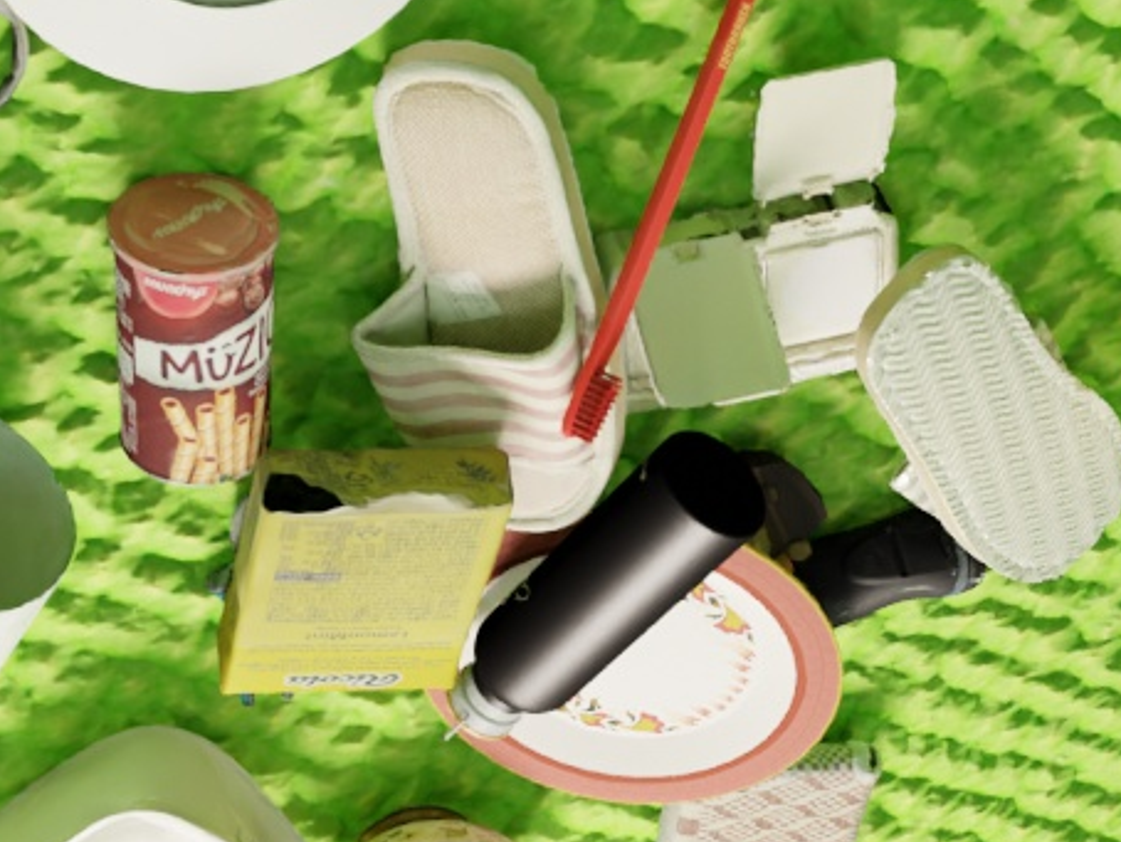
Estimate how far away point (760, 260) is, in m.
0.97
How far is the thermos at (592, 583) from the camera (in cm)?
112.5
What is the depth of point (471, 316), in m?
0.98
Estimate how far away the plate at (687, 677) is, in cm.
120.8
